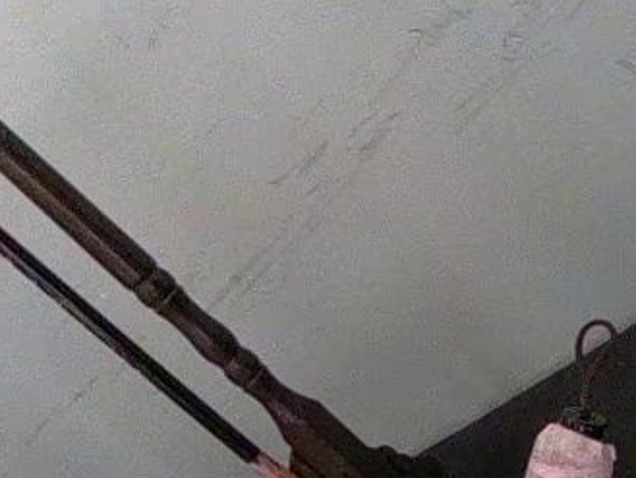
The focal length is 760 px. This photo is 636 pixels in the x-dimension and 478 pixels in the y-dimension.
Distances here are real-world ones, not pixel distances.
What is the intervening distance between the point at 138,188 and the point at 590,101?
24.0cm

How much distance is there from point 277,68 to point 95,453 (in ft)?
1.052

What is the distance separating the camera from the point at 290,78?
38.1 centimetres

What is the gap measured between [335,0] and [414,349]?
196 mm

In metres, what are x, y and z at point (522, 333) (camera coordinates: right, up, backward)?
(0.114, -0.053, -0.418)

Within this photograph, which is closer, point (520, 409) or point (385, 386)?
point (520, 409)

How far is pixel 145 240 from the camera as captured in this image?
0.444 m

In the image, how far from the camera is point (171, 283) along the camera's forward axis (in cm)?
25.5

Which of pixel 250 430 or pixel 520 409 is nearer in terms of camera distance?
pixel 520 409

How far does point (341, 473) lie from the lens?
0.265 meters

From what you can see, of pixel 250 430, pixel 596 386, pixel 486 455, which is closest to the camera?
pixel 596 386

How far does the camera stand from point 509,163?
0.376 meters

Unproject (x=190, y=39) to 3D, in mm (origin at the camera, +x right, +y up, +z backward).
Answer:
(-62, 96, -383)

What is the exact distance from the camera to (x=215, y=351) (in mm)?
257

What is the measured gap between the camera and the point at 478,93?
0.364m

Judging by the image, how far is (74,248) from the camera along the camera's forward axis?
45.8cm

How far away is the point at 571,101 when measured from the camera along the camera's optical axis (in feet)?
1.169

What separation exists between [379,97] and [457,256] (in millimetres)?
94

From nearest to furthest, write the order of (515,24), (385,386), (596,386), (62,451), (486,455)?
(515,24) < (596,386) < (486,455) < (385,386) < (62,451)

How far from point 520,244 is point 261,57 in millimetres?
161

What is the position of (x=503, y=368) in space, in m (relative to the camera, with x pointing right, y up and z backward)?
(0.107, -0.075, -0.431)

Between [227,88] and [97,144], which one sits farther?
[97,144]

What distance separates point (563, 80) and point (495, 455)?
0.197 meters
